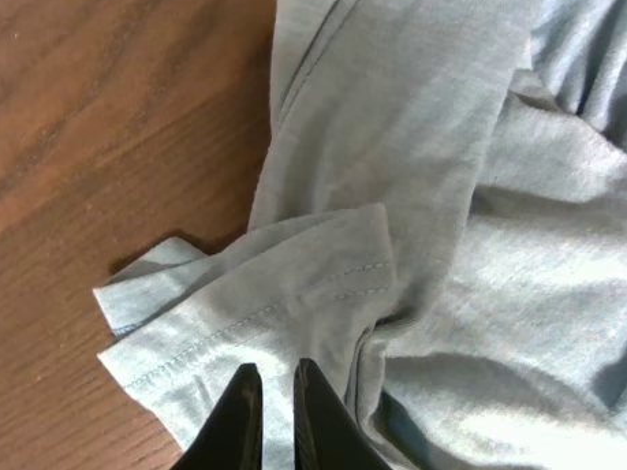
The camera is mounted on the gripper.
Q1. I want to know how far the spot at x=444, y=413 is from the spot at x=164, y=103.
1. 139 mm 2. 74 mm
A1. 1

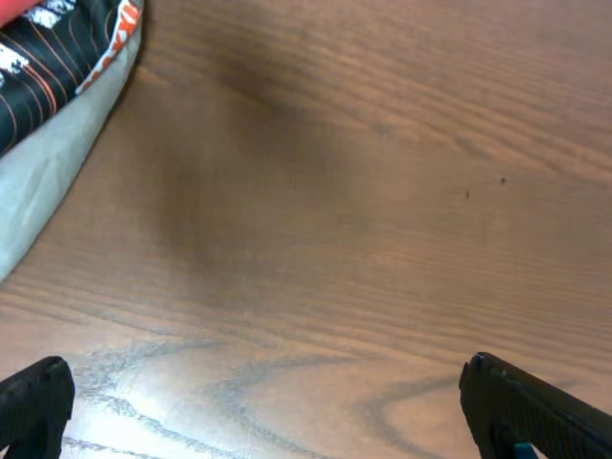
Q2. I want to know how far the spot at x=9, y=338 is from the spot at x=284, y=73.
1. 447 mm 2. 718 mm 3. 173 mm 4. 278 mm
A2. 4

